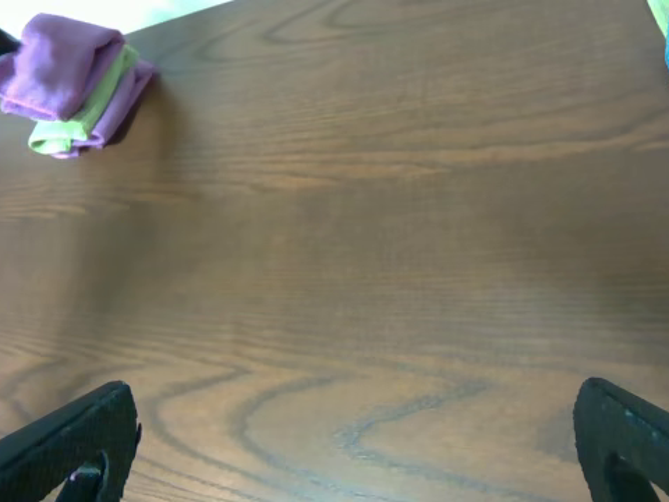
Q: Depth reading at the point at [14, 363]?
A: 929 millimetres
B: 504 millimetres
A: B
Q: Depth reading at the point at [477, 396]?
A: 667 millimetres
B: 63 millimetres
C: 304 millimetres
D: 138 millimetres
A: C
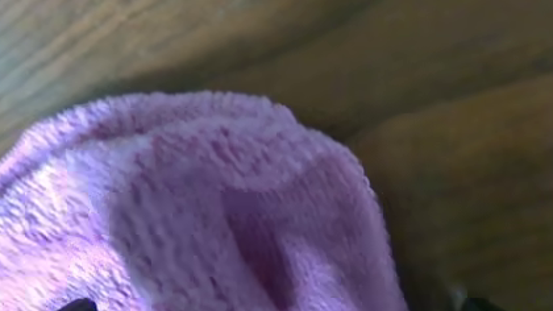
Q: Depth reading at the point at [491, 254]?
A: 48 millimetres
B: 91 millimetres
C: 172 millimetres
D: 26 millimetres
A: B
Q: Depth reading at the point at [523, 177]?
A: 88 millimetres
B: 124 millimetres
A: A
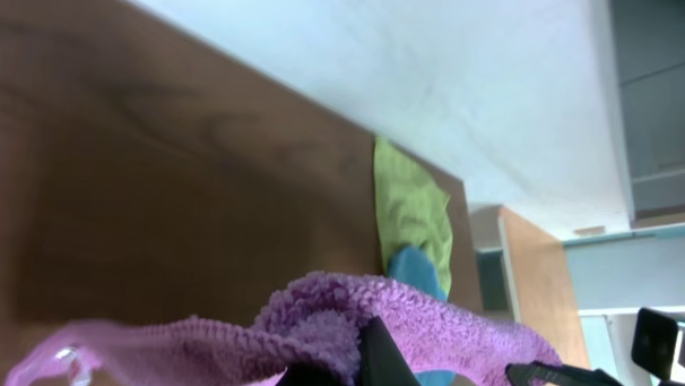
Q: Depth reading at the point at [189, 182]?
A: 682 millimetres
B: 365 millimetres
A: B
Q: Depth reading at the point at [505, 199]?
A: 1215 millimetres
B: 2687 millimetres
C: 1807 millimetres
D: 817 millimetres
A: A
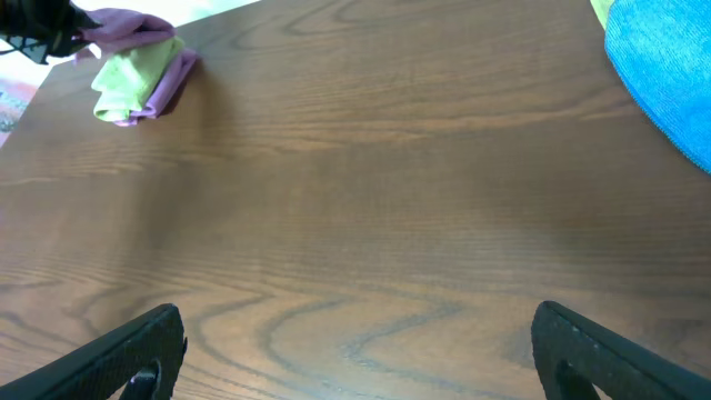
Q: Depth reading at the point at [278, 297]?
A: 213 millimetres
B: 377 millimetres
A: B
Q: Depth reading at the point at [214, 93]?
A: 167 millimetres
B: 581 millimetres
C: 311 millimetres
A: B
